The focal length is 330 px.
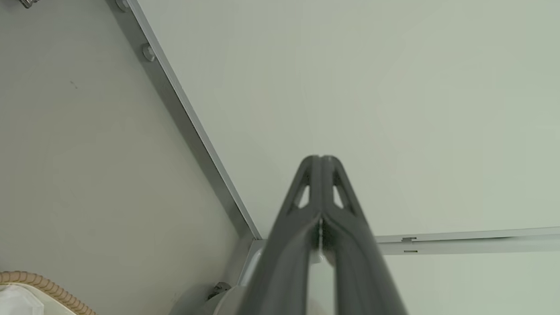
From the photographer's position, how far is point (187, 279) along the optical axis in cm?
73.7

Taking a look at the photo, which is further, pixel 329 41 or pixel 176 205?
pixel 176 205

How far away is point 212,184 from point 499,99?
0.659m

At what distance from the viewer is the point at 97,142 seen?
1.869ft

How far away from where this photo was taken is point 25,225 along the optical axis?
0.458m

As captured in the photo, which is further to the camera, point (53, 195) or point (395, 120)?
point (395, 120)

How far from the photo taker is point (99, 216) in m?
0.559

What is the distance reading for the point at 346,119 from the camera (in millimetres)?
620

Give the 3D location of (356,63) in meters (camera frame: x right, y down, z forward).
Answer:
(0.131, -0.160, 0.548)

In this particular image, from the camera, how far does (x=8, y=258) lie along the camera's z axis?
43.5cm

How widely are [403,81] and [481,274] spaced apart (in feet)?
1.731

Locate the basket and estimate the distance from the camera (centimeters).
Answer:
[48, 289], 33.5 centimeters

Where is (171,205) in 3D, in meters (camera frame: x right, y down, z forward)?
(-0.222, 0.100, 0.708)

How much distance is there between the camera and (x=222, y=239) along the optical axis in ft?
2.887

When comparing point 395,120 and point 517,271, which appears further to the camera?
point 517,271

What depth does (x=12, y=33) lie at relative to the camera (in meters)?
0.463

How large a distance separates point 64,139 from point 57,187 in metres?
0.073

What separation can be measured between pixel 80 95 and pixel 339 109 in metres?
0.437
